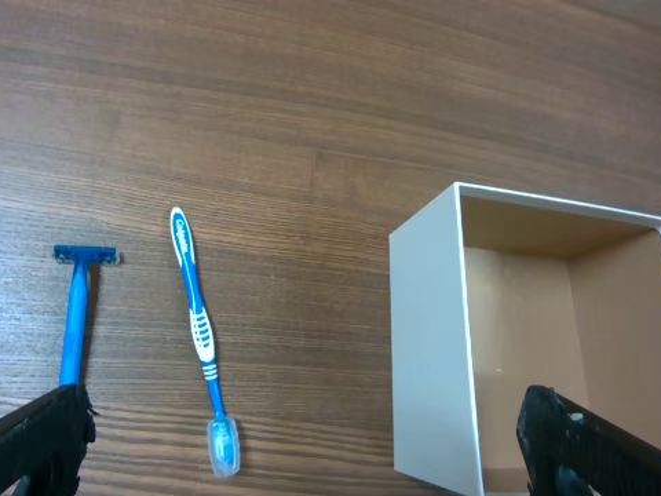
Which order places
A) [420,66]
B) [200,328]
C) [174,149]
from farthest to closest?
[420,66] > [174,149] > [200,328]

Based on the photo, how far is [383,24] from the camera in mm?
462

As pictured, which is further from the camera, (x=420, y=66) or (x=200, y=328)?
(x=420, y=66)

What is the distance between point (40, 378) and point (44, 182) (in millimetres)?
139

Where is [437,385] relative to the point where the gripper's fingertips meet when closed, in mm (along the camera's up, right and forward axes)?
(-51, 72, 185)

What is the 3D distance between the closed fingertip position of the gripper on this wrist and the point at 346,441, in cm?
25.0

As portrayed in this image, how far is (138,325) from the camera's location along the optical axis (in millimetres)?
302

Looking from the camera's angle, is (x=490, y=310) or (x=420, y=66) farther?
(x=420, y=66)

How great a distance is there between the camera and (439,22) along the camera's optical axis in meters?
0.487

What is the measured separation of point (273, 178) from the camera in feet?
1.211

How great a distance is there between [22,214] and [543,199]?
364 mm

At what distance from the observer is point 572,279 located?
1.389ft

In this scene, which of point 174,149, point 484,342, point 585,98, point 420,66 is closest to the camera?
point 174,149

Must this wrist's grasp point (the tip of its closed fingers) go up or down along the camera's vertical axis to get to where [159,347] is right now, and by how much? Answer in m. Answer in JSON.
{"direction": "down", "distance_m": 0.035}

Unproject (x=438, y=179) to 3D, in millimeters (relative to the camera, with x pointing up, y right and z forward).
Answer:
(63, 99, 419)

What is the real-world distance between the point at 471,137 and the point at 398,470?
0.311 meters

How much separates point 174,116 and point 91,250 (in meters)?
0.131

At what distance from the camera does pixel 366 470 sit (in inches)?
12.55

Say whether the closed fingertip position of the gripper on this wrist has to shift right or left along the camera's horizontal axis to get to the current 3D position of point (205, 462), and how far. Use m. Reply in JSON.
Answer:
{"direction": "left", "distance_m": 0.076}

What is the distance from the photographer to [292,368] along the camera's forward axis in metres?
0.325

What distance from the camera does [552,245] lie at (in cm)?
39.5

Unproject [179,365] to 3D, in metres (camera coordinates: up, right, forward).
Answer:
(-0.081, -0.104, 0.303)

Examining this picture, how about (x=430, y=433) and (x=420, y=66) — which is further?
(x=420, y=66)

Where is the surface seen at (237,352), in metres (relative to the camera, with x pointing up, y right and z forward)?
(-0.075, -0.067, 0.317)

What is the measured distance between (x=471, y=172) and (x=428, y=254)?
159 millimetres

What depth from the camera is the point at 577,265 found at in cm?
41.8

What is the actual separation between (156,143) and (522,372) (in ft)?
1.160
